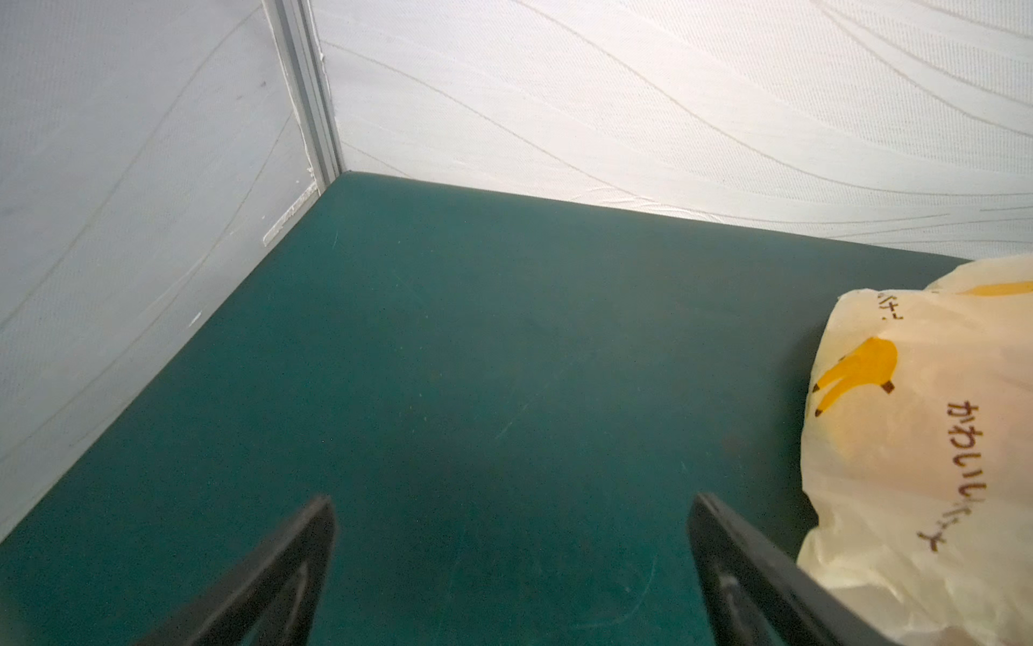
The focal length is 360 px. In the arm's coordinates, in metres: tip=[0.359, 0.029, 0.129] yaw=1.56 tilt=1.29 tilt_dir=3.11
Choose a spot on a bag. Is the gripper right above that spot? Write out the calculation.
Bag: pixel (921, 448)
Where the gripper would land: (494, 615)
Offset right in the image ≈ 0.197 m
Offset up in the image ≈ 0.049 m
Image right, in the arm's axes = (cos(yaw), sin(yaw)) = (cos(1.56), sin(1.56)) = (0.011, 1.000)
Image up, in the arm's axes = (-sin(yaw), cos(yaw)) = (-1.000, 0.011)
Move = offset right * image right + offset up * image up = 0.197 * (0.011, 1.000) + 0.049 * (-1.000, 0.011) = (-0.047, 0.198) m
Target = tip + move = (0.359, 0.029) + (-0.047, 0.198) = (0.312, 0.227) m
Length of the move = sqrt((-0.047)^2 + 0.198^2) = 0.204 m
Lined up (within 0.02 m)? 0.204 >= 0.02, so no
